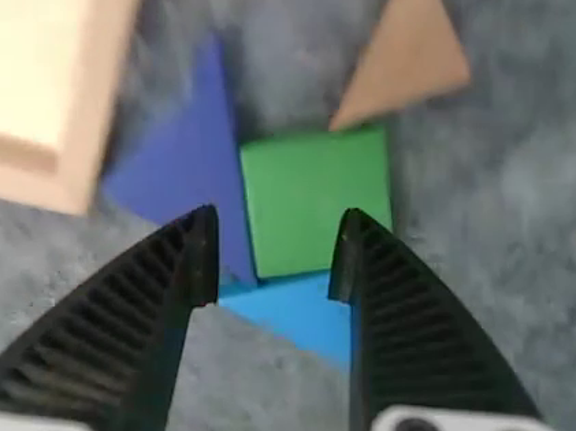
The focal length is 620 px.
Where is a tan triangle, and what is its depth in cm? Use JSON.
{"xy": [405, 49], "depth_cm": 14.2}
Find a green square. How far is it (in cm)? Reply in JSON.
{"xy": [316, 185], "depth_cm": 15.3}
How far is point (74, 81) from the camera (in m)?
0.150
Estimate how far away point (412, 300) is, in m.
0.101
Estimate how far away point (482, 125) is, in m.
0.155
